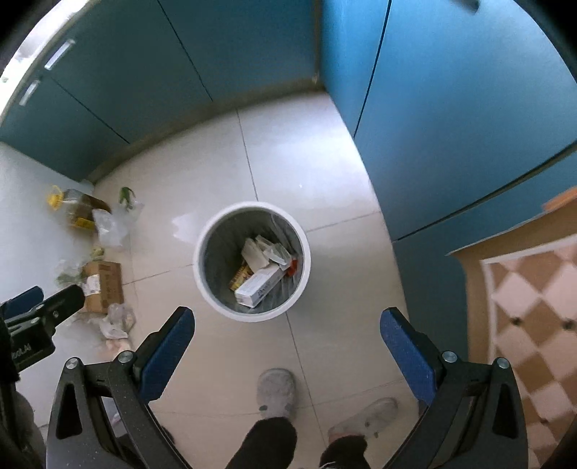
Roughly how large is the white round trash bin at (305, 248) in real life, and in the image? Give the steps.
Physical span ≈ 25.0 cm
Edges: (252, 201), (252, 322)
Span in the image = 322 − 201 = 121 px
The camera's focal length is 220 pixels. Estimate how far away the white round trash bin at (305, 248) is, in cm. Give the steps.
Distance = focal length × physical span ÷ span in the image = 220 × 25.0 ÷ 121 = 45.5 cm
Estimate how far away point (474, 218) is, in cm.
22.4
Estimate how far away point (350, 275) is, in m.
0.67
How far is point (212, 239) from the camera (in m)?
0.48
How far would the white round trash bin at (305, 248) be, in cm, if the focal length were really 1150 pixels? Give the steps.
Distance = focal length × physical span ÷ span in the image = 1150 × 25.0 ÷ 121 = 237.6 cm
